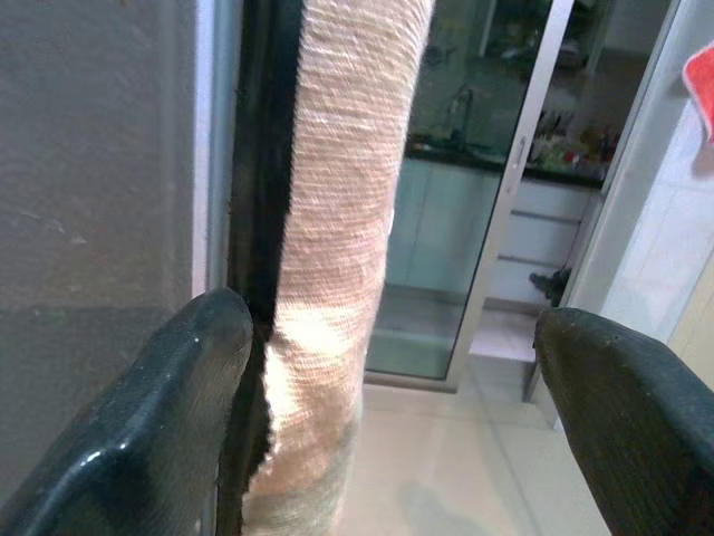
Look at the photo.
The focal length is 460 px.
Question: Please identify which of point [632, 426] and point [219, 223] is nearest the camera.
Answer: point [632, 426]

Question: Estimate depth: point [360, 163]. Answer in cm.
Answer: 10.3 centimetres

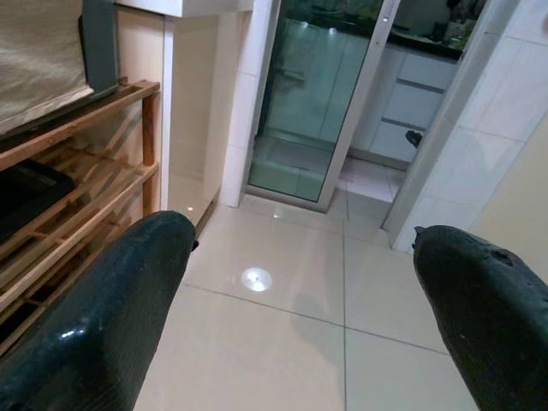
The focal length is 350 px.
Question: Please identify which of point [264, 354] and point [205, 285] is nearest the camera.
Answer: point [264, 354]

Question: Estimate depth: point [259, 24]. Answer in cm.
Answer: 106.0 centimetres

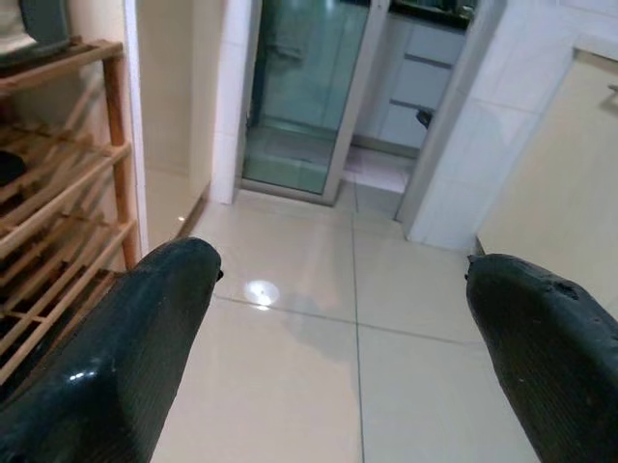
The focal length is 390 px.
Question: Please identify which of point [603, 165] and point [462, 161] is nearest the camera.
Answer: point [603, 165]

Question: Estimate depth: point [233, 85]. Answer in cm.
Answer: 115.7 centimetres

